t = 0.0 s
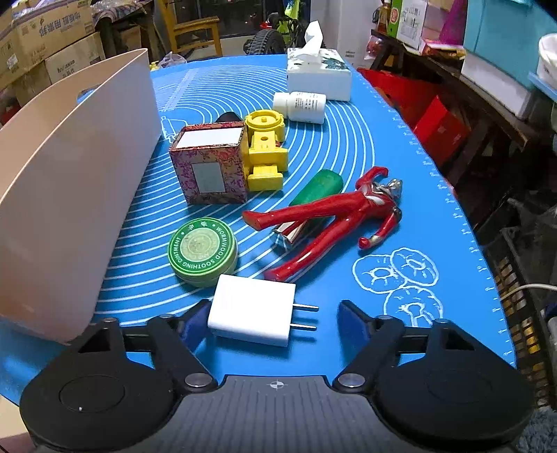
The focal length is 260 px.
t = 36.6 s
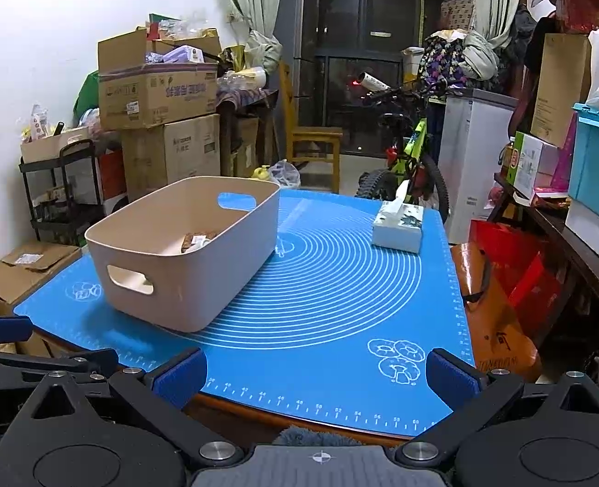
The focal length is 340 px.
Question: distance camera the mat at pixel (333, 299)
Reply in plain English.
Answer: Measured from the camera, the mat at pixel (333, 299) is 0.492 m away.

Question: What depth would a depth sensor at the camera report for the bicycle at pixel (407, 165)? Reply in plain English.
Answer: Along the camera's viewing axis, the bicycle at pixel (407, 165) is 1.290 m out.

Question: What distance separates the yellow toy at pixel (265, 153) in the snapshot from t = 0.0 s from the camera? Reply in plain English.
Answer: The camera sees the yellow toy at pixel (265, 153) in the snapshot from t = 0.0 s at a depth of 0.225 m.

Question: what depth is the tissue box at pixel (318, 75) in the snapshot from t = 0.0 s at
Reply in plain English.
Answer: Judging by eye, the tissue box at pixel (318, 75) in the snapshot from t = 0.0 s is 0.301 m from the camera.

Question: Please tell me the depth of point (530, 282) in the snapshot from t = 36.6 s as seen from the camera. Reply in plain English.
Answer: Point (530, 282) in the snapshot from t = 36.6 s sits 0.863 m from the camera.

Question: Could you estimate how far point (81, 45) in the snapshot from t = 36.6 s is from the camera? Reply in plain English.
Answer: The camera sees point (81, 45) in the snapshot from t = 36.6 s at a depth of 1.283 m.

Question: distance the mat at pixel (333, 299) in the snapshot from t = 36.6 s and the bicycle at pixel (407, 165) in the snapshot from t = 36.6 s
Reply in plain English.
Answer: distance from the mat at pixel (333, 299) in the snapshot from t = 36.6 s to the bicycle at pixel (407, 165) in the snapshot from t = 36.6 s is roughly 0.963 m

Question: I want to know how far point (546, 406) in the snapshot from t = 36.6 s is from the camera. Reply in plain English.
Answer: From the lens, point (546, 406) in the snapshot from t = 36.6 s is about 0.058 m away.

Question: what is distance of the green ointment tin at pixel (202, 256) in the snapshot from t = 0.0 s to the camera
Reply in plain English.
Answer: The estimated depth of the green ointment tin at pixel (202, 256) in the snapshot from t = 0.0 s from the camera is 0.169 m.

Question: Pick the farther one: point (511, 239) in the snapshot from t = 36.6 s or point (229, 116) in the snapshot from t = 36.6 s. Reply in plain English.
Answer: Of the pair point (511, 239) in the snapshot from t = 36.6 s and point (229, 116) in the snapshot from t = 36.6 s, the one farther out is point (229, 116) in the snapshot from t = 36.6 s.

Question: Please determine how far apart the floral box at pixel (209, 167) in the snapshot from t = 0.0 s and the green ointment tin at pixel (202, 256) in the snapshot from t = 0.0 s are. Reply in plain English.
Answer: The real-world distance between the floral box at pixel (209, 167) in the snapshot from t = 0.0 s and the green ointment tin at pixel (202, 256) in the snapshot from t = 0.0 s is approximately 0.069 m.

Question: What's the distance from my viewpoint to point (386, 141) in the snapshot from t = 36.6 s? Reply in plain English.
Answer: The image puts point (386, 141) in the snapshot from t = 36.6 s at a depth of 3.425 m.

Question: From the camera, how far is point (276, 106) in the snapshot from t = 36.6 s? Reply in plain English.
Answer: The camera is separated from point (276, 106) in the snapshot from t = 36.6 s by 2.206 m.

